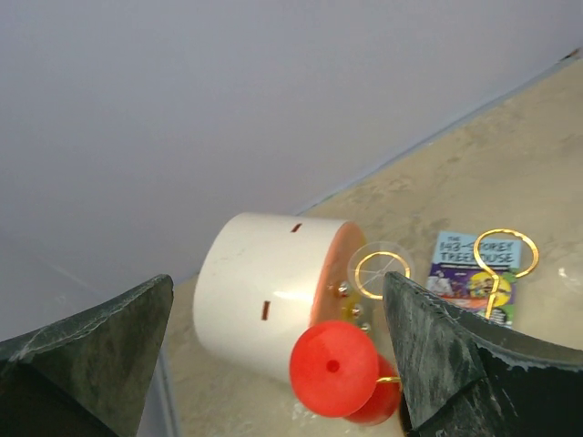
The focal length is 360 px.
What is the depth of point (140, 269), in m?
0.717
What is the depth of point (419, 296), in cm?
11.3
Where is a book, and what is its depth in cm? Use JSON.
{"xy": [456, 278], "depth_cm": 58.6}
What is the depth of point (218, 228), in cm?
73.4
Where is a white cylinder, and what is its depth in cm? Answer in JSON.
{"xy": [271, 275], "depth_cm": 42.0}
